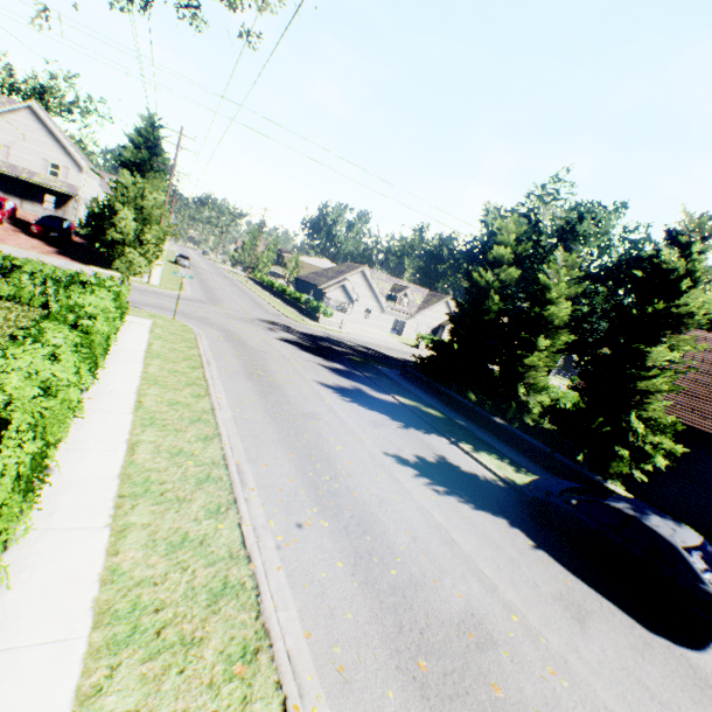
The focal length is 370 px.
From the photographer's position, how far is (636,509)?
8.73 metres

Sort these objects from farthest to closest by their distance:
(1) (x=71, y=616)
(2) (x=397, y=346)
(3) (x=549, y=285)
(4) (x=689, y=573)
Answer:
(2) (x=397, y=346), (3) (x=549, y=285), (4) (x=689, y=573), (1) (x=71, y=616)

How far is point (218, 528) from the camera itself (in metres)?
6.28

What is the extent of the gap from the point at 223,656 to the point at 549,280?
730 inches

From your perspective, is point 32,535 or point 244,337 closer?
point 32,535

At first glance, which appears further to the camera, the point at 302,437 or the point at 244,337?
the point at 244,337

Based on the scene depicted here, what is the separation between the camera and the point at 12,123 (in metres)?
39.4

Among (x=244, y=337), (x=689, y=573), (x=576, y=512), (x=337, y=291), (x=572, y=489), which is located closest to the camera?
(x=689, y=573)

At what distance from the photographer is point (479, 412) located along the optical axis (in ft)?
59.4

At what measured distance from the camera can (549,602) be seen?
7110 millimetres

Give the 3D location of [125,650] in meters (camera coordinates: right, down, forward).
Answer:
(-2.49, 3.19, 4.11)

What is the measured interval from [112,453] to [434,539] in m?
6.76

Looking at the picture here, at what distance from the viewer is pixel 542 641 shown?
20.1ft

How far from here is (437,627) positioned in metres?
5.77

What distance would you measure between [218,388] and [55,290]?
8361 mm

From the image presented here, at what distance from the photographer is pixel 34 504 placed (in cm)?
563

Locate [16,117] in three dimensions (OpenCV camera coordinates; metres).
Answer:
(-35.28, -24.86, 39.45)

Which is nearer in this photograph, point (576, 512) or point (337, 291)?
point (576, 512)

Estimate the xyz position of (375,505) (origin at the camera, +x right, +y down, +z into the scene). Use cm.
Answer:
(45, 343, 855)

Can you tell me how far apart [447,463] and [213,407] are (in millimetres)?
7592

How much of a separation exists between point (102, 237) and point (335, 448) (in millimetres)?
15225

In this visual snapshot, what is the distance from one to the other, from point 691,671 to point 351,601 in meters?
6.26

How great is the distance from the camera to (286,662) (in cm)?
449
